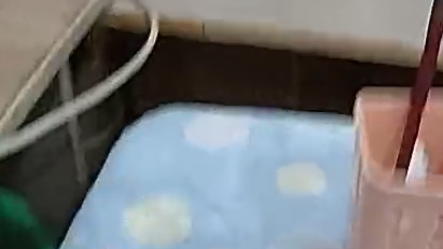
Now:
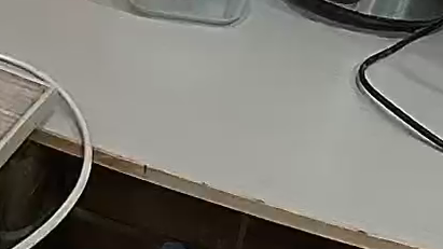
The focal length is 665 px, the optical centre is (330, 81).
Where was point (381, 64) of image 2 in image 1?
out of view
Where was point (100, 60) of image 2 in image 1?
out of view
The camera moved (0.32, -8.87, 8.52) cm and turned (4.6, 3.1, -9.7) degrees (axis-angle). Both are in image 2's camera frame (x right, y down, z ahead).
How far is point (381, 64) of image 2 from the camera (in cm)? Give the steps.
In image 1: out of view, so can't triangulate
Estimated depth ≈ 70.0 cm
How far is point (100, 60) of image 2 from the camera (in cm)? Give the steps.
In image 1: out of view, so can't triangulate
Estimated depth ≈ 57.4 cm
